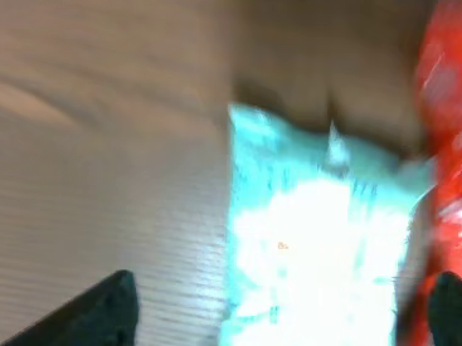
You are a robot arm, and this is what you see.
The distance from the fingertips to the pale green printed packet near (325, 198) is 6 centimetres.
